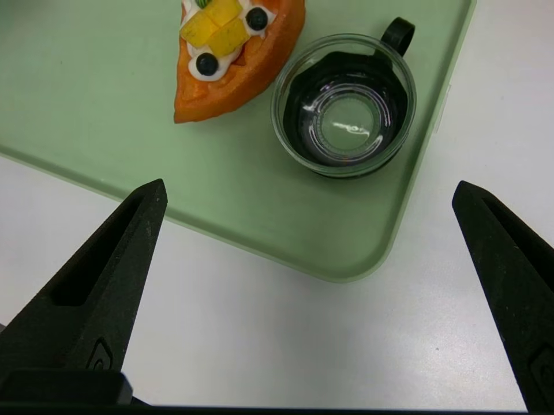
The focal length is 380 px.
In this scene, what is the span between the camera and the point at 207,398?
0.889ft

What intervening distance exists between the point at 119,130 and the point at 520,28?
0.935 feet

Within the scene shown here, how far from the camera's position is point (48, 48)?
314mm

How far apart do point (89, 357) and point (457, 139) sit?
0.23 metres

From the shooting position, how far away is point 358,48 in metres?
0.20

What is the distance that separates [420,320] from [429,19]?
7.52 inches

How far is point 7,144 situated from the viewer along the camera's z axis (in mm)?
324

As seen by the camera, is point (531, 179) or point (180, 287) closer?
point (531, 179)

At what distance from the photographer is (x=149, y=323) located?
28.5 cm

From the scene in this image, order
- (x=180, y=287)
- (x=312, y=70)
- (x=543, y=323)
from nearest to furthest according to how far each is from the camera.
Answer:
1. (x=543, y=323)
2. (x=312, y=70)
3. (x=180, y=287)

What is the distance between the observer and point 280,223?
25.9 cm

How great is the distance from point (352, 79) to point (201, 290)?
0.586 ft

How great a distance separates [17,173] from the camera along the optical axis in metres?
0.32

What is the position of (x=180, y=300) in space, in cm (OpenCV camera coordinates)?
(-7.2, 7.0, 27.9)

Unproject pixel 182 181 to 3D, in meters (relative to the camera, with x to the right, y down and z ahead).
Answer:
(-0.070, -0.019, 0.279)

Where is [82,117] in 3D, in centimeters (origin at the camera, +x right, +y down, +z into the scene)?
(-15.9, -7.3, 30.4)

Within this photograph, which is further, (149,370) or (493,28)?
(149,370)

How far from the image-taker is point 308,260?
0.25m

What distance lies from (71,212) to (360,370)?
0.26m

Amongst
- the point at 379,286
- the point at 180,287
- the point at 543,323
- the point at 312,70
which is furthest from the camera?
the point at 180,287

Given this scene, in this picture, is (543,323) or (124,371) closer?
(543,323)

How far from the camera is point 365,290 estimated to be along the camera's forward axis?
0.24 meters
